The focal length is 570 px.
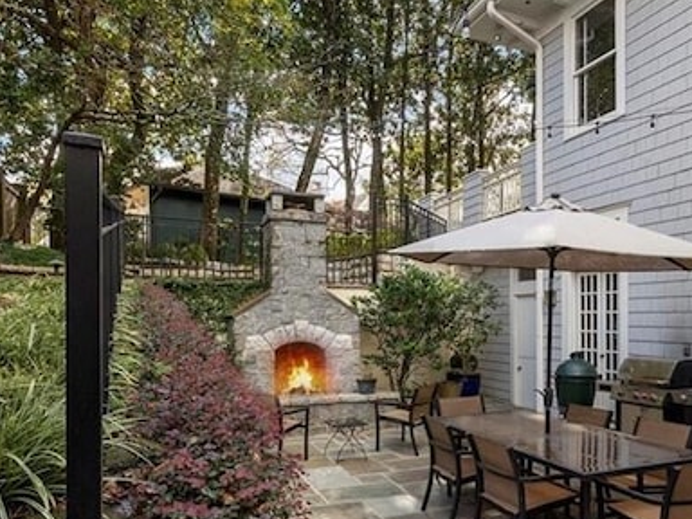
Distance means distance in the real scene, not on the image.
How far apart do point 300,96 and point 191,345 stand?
23.3 feet

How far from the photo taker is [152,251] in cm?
1049

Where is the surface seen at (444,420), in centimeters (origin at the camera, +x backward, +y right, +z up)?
(-444, 80, -131)

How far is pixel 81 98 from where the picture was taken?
9.31 meters

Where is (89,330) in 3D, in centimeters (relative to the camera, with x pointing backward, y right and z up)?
(-154, -63, -19)

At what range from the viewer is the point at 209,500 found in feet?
5.46

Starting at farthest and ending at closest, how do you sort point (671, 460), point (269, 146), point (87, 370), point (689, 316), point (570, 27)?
1. point (269, 146)
2. point (570, 27)
3. point (689, 316)
4. point (671, 460)
5. point (87, 370)

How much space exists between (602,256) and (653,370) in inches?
61.1

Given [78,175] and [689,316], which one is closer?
[78,175]

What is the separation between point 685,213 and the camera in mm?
5881

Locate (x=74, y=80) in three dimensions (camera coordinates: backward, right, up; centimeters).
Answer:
(-908, -377, 249)

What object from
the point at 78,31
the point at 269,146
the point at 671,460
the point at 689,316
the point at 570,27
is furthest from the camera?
the point at 269,146

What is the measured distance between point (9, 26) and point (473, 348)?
861cm

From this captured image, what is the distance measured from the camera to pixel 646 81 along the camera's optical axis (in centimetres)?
650

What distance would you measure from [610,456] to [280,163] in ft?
42.7

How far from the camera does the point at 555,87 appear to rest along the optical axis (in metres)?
8.07

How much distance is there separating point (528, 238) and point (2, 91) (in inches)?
343

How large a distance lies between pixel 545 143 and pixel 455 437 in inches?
214

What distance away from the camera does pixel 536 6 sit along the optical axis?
26.6 feet

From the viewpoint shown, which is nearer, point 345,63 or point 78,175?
point 78,175

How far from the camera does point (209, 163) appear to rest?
11.6 m

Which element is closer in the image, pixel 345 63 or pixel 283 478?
pixel 283 478

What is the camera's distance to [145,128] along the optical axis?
418 inches
